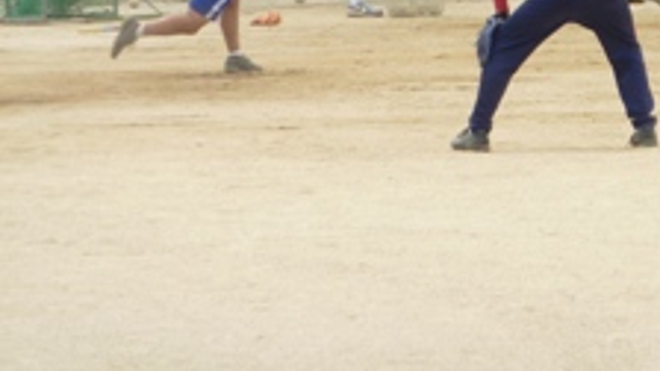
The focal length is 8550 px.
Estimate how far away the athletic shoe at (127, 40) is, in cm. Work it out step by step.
Opposite edges: (133, 16), (116, 59)
Physical span across the view ≈ 27.5 cm
Span in the image = √((133 − 116)² + (59 − 16)²) = 46 px
Distance = focal length × physical span ÷ span in the image = 8550 × 27.5 ÷ 46 = 5111.4 cm
